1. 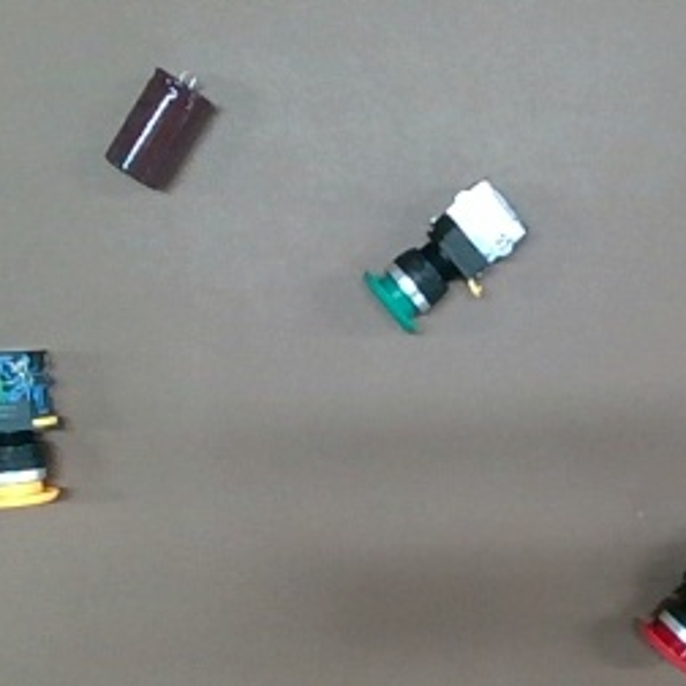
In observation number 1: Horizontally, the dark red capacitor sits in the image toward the left.
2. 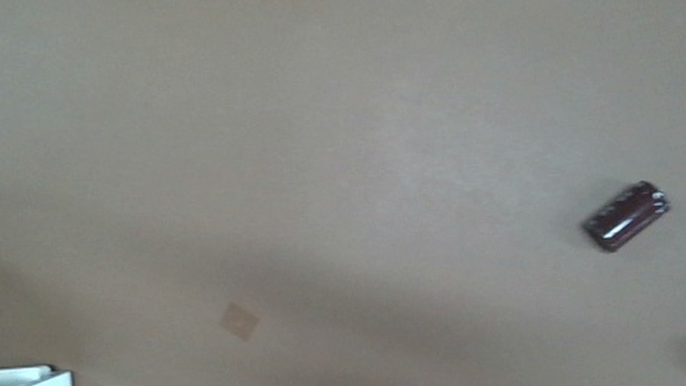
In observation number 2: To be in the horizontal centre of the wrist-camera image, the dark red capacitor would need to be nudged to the left.
